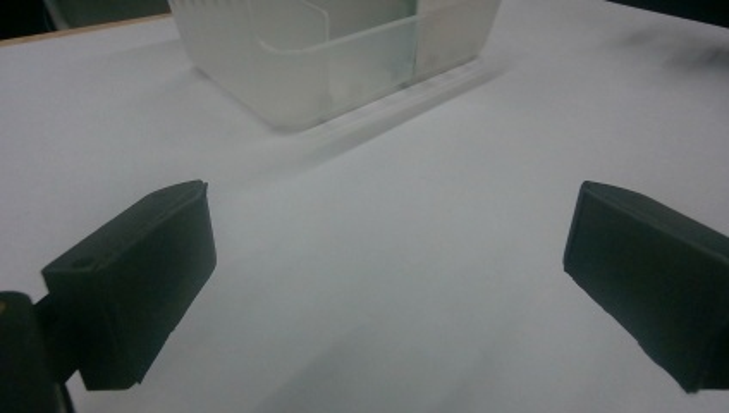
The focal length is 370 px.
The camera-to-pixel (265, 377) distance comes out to 11.7 cm.
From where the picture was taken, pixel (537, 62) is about 33.2 cm away.
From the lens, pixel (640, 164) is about 22.2 cm away.
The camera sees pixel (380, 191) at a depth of 18.9 cm.
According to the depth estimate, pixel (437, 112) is 25.3 cm from the camera.
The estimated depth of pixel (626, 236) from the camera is 7.4 cm.
